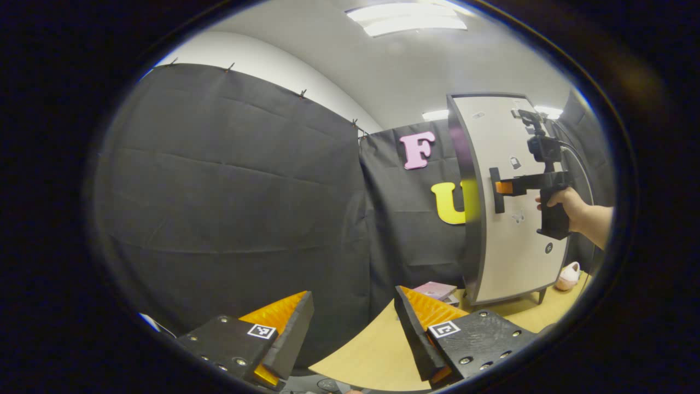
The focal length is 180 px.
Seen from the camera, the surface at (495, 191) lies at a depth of 0.40 m.
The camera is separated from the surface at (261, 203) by 0.70 m.
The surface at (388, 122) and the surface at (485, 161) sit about 3.45 m from each other.
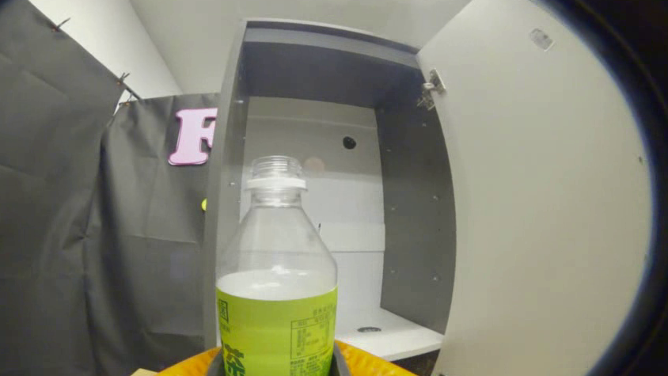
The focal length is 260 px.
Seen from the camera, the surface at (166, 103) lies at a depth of 1.08 m.
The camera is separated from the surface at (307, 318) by 0.09 m.
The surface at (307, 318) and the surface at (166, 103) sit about 1.45 m from each other.
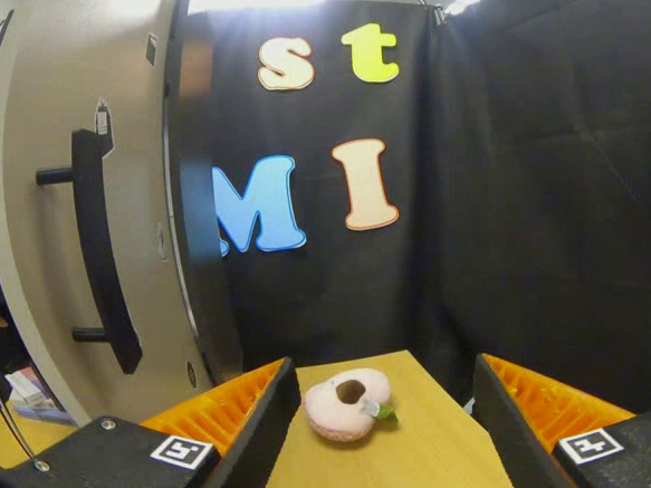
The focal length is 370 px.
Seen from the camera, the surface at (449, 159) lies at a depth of 0.92 m.
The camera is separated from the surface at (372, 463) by 0.52 m.
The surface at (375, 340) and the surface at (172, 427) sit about 0.98 m from each other.
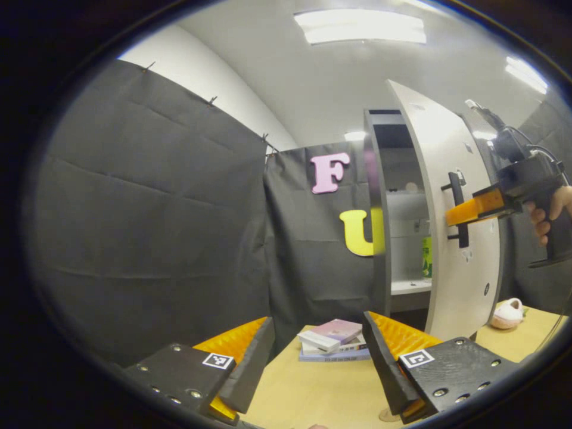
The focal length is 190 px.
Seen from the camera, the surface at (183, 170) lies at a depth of 0.81 m.
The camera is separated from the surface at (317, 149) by 1.49 m.
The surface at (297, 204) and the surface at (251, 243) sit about 0.44 m from each other.
